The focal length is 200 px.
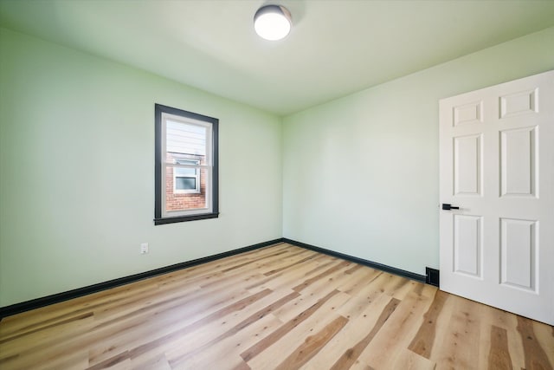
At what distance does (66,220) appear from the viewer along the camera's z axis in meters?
2.14

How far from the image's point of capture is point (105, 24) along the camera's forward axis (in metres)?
1.84

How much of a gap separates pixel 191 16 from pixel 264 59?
0.83 meters

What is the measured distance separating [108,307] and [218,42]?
2901mm

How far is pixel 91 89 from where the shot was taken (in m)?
2.27

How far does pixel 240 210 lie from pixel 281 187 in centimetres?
112

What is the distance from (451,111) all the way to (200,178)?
3500mm

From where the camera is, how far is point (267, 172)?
4.06 meters

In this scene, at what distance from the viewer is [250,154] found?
12.4 ft

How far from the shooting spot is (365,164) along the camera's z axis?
3.07m

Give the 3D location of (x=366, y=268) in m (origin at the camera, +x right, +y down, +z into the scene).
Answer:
(1.32, 1.22, 2.96)

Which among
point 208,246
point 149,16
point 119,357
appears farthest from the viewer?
point 208,246

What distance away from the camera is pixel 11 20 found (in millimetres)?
1787

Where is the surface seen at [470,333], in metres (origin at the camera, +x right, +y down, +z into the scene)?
(1.60, 1.23, 1.67)

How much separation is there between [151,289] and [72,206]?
125cm

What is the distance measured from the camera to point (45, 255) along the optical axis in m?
2.04

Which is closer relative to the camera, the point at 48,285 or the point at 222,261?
the point at 48,285

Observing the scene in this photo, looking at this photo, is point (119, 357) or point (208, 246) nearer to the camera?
point (119, 357)

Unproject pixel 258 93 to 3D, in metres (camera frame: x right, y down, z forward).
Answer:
(-0.30, -1.47, 3.22)

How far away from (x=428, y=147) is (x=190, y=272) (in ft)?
11.6

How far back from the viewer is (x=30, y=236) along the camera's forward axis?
1.97m

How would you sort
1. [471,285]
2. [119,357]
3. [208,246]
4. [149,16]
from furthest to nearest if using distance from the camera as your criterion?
[208,246]
[471,285]
[149,16]
[119,357]

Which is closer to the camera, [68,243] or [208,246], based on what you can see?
[68,243]
